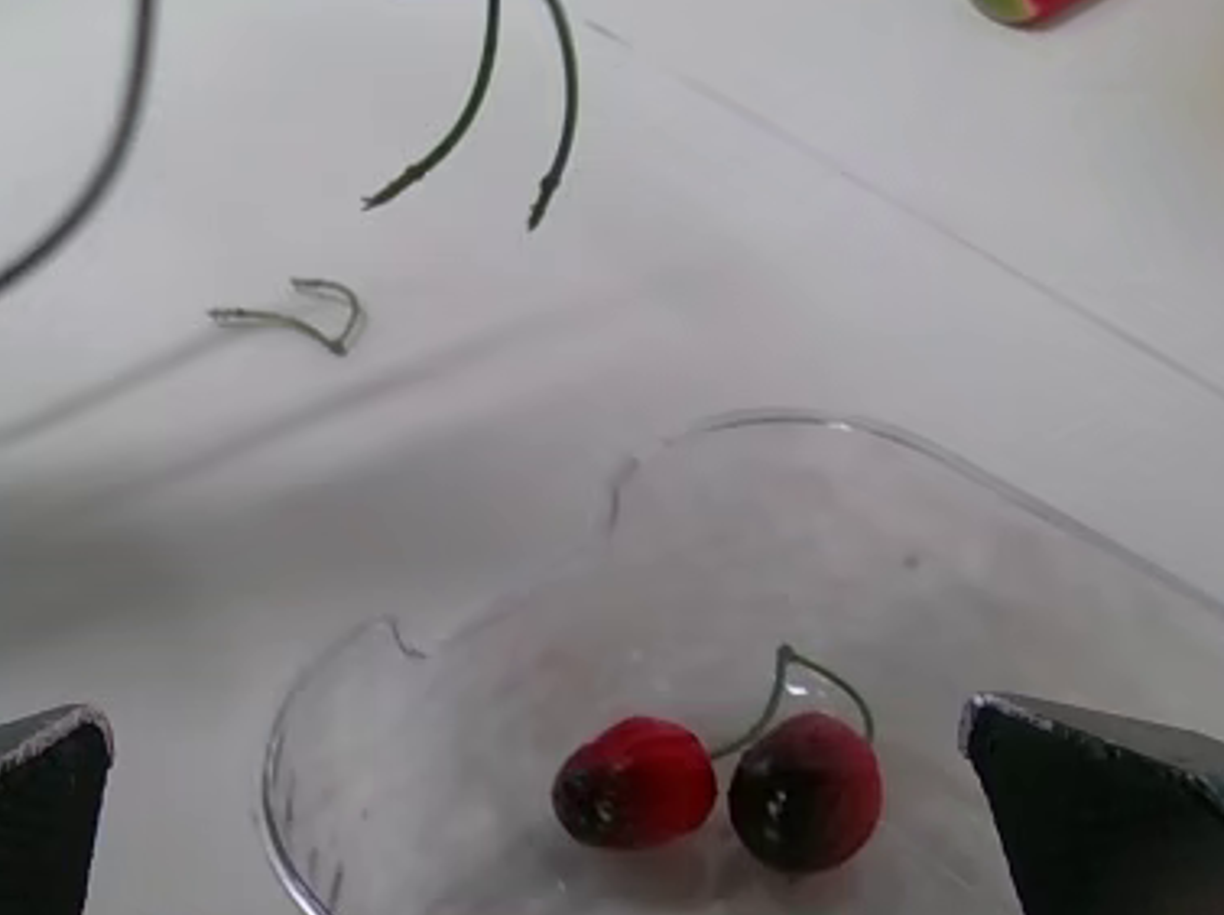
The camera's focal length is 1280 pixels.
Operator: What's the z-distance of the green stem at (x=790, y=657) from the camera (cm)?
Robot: Approximately 29.3 cm
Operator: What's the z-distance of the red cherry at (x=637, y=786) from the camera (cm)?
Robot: Approximately 26.0 cm
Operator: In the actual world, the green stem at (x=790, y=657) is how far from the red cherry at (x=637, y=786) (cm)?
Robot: Approximately 5.8 cm
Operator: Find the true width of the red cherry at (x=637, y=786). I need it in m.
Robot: Approximately 0.033 m
